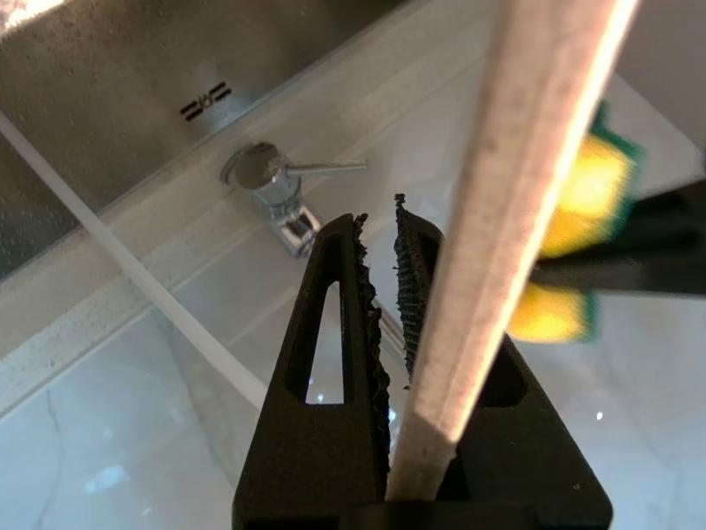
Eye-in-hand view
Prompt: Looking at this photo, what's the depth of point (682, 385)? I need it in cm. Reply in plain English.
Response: I'd say 53.6 centimeters.

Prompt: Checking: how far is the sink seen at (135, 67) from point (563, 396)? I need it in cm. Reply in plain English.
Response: Around 49.2 centimeters.

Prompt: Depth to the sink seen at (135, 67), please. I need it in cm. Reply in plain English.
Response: The camera is 49.4 centimeters from the sink seen at (135, 67).

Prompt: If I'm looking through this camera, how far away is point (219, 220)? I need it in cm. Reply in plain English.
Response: 54.9 centimeters from the camera.

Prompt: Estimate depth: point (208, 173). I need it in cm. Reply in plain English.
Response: It's 50.6 centimeters away.

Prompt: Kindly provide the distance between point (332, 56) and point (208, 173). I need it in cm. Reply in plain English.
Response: It's about 16.1 centimeters.

